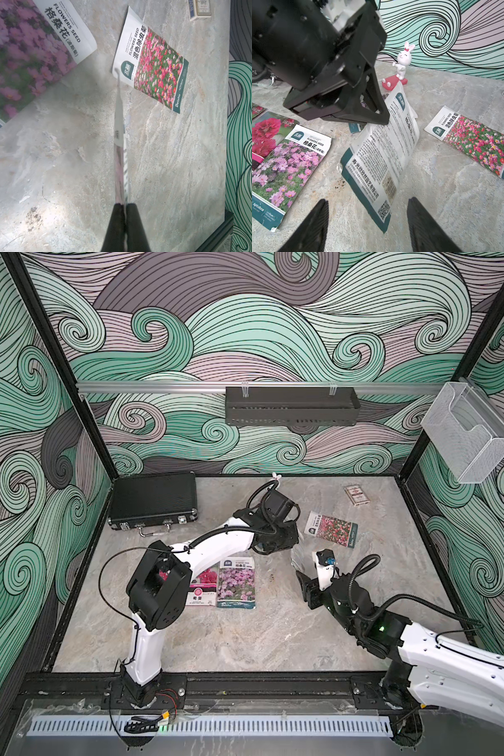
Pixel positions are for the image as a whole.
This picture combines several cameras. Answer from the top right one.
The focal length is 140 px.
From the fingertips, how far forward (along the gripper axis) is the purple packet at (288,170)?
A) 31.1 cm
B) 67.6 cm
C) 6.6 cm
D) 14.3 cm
D
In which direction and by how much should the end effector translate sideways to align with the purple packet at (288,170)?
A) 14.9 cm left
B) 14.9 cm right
A
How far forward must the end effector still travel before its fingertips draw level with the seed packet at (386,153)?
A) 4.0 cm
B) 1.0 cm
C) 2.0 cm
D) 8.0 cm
D
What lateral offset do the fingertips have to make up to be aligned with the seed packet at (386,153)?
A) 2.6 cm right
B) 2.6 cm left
A
